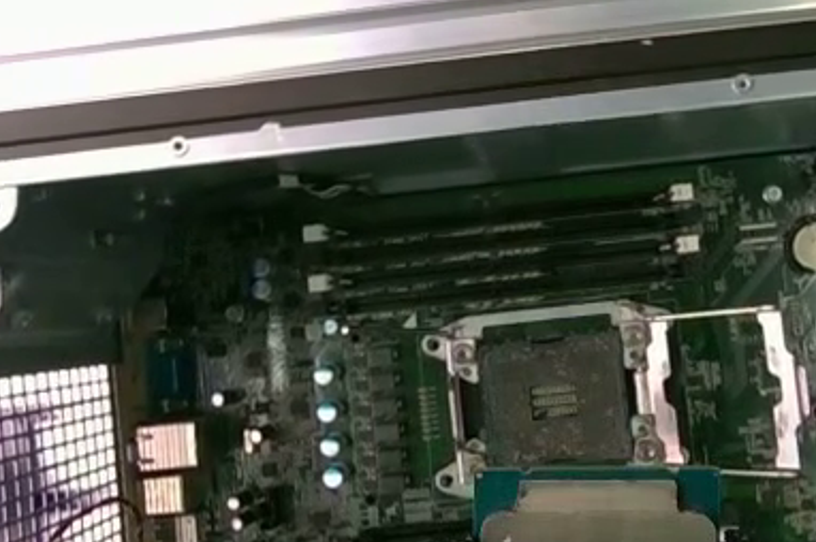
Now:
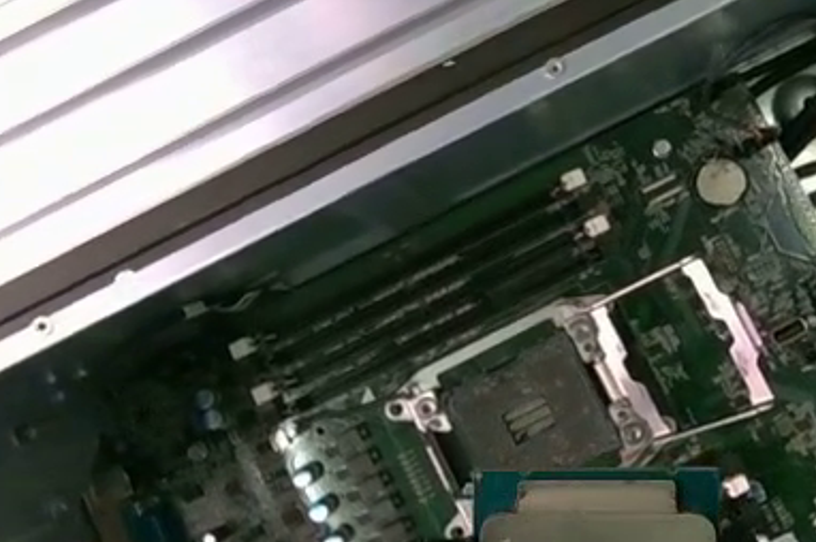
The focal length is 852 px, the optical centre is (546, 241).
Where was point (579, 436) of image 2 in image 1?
[595, 434]
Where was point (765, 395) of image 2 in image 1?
[791, 463]
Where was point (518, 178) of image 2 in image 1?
[626, 171]
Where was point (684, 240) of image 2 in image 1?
[762, 288]
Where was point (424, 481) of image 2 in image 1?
[433, 420]
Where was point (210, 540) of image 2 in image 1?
[218, 400]
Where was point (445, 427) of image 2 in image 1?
[472, 378]
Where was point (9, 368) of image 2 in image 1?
[134, 172]
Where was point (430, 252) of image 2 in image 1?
[519, 210]
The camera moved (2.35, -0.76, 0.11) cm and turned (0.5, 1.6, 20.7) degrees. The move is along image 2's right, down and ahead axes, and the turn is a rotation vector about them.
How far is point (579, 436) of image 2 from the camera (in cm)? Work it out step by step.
In image 1: (595, 434)
Lens distortion: small
With the camera's turn undone = (595, 434) rotated by (-0.5, -1.6, -20.7) degrees = (638, 416)
Disparity in x = 638 − 579 = 59 px
Pixels from centre = 638 − 546 = 92 px
Depth = (focal length × move right − pixels from centre × move ahead) ÷ disparity = (852 × 2.35 − 92 × 0.11) ÷ 59 = (2002.2 − 10.12) ÷ 59 = 1992.08 ÷ 59 = 33.8 cm
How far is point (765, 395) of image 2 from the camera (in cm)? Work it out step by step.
In image 1: (791, 463)
Lens distortion: small
With the camera's turn undone = (791, 463) rotated by (-0.5, -1.6, -20.7) degrees = (830, 373)
Disparity in x = 830 − 765 = 65 px
Pixels from centre = 830 − 546 = 284 px
Depth = (focal length × move right − pixels from centre × move ahead) ÷ disparity = (852 × 2.35 − 284 × 0.11) ÷ 65 = (2002.2 − 31.24) ÷ 65 = 1970.96 ÷ 65 = 30.3 cm
